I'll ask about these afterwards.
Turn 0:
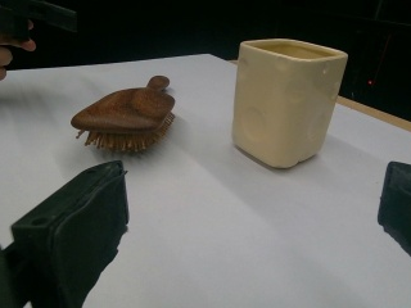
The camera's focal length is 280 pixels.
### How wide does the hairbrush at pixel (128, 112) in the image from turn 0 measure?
roughly 9.7 centimeters

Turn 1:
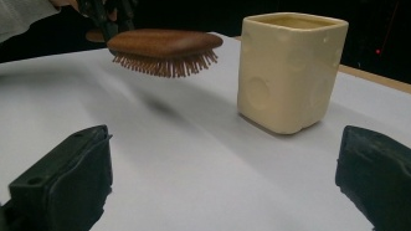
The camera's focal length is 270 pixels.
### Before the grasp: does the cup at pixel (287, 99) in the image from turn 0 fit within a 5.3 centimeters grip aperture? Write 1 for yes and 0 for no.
0

